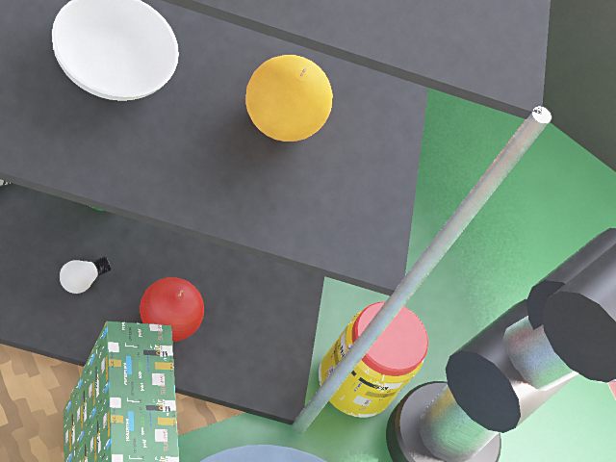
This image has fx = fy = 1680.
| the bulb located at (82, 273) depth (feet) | 5.6 |
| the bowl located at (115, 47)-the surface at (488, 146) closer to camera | bowl located at (115, 47) |
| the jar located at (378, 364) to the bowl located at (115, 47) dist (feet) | 1.4 |
